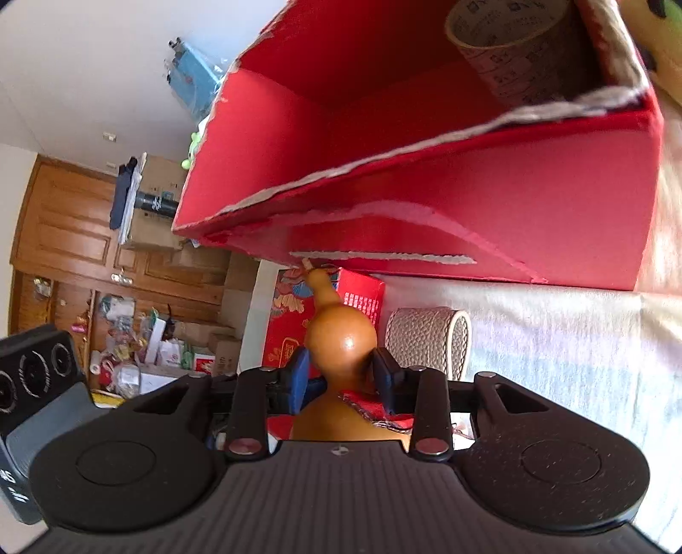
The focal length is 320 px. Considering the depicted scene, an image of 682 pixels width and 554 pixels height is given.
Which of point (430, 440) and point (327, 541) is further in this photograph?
point (430, 440)

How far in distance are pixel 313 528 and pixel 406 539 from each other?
0.014 meters

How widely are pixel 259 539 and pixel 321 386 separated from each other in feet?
0.303

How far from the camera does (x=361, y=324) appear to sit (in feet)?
0.435

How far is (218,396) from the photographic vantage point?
0.084m

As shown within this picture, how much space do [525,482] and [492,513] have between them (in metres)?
0.010

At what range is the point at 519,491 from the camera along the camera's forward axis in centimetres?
4.1

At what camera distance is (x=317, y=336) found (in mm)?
129

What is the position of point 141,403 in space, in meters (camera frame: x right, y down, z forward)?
(-0.054, 0.032, 0.067)

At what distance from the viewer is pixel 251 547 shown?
0.110 feet

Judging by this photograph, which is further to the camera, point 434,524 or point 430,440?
point 430,440

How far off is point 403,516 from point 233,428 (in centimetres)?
4.1

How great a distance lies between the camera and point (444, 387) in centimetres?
8.3

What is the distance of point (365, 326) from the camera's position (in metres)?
0.133

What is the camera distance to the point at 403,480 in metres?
0.047

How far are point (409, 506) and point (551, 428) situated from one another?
0.037 m

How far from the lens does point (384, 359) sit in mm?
117

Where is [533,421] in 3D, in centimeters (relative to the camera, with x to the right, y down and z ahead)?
(4.3, 3.1, 5.7)

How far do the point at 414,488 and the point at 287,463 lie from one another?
24 mm

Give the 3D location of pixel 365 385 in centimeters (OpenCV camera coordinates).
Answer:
(0.8, 4.3, 12.8)
